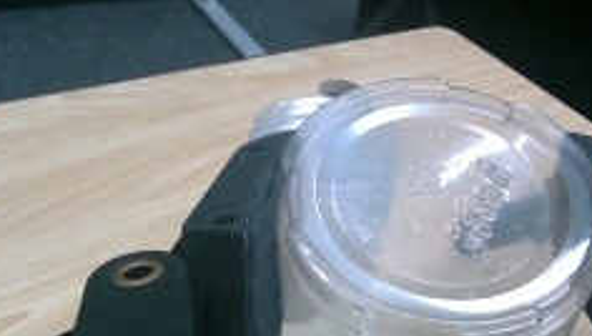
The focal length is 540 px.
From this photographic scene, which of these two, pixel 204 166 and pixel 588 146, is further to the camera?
pixel 204 166

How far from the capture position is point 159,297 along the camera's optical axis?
0.224 feet

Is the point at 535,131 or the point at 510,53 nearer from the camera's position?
the point at 535,131

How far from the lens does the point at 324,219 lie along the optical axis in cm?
8.3

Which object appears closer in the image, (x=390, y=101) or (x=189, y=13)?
(x=390, y=101)

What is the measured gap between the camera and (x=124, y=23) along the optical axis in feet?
5.74

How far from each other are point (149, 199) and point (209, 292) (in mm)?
330

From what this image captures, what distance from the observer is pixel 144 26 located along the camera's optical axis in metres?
1.75

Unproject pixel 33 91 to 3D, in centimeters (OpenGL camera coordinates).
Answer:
(-62.7, 18.7, -141.7)

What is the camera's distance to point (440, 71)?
626 millimetres

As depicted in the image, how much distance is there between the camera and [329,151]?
0.09 m

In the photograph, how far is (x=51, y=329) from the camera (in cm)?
31.3

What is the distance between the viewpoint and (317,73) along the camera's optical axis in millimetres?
570

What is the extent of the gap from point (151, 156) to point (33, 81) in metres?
1.17

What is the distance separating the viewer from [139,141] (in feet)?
1.45

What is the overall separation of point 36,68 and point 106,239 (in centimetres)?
128.1

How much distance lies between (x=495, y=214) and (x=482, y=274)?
0.47 inches

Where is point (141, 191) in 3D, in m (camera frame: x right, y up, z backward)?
(-0.106, -0.016, -0.400)

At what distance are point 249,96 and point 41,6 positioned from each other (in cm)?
147.2

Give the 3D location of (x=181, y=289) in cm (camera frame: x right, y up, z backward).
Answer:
(-1.4, -1.5, -6.9)

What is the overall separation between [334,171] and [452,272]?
1.00 inches

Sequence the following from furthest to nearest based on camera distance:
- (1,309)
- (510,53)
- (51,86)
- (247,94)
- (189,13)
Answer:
(189,13) > (51,86) > (510,53) > (247,94) > (1,309)

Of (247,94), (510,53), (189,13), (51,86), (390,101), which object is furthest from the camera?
(189,13)
